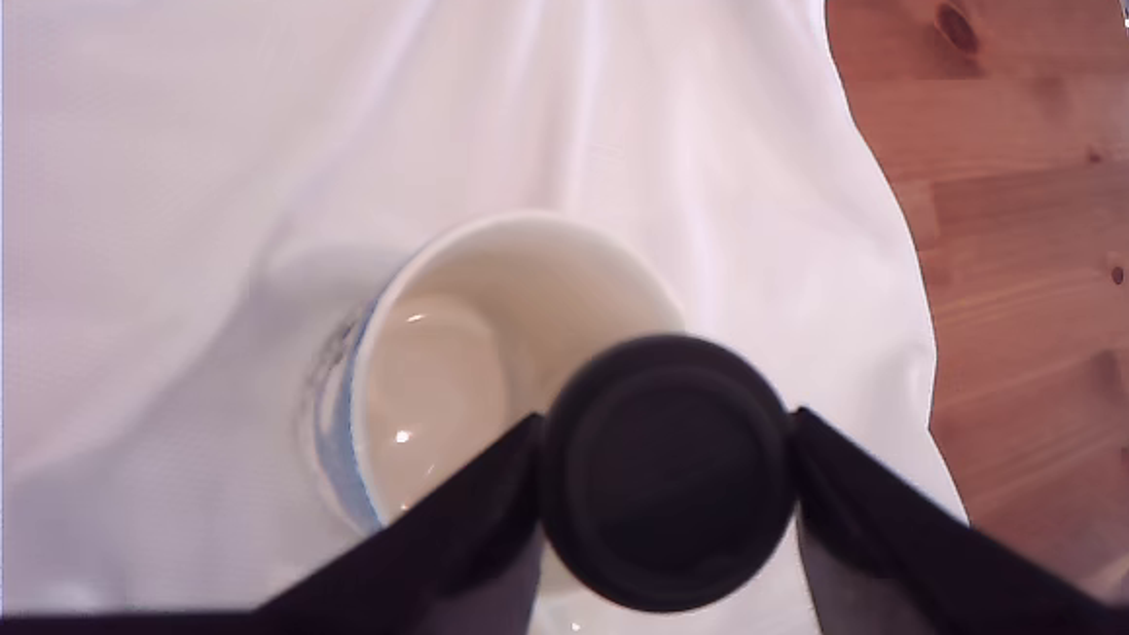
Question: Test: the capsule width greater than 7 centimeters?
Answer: no

